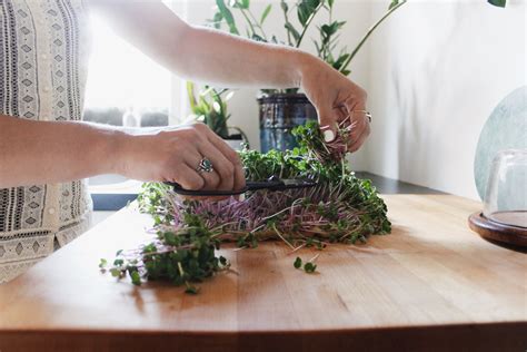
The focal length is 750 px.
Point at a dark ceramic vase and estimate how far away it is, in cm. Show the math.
Position in the image: (282, 119)
Endpoints: (261, 150), (300, 94)
Apparent span = √((300 - 261)² + (150 - 94)²) = 68 px
Real span ≈ 13.6 cm
Distance = focal length · real span / apparent span = 750 · 13.6 / 68 = 150.0 cm
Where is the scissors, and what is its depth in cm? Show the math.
Position in the image: (249, 187)
Endpoints: (173, 191), (317, 183)
Apparent span = √((317 - 173)² + (191 - 183)²) = 144 px
Real span ≈ 17.3 cm
Distance = focal length · real span / apparent span = 750 · 17.3 / 144 = 90.1 cm
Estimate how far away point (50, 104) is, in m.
0.987
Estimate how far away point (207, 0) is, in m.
1.748
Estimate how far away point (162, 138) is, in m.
0.794
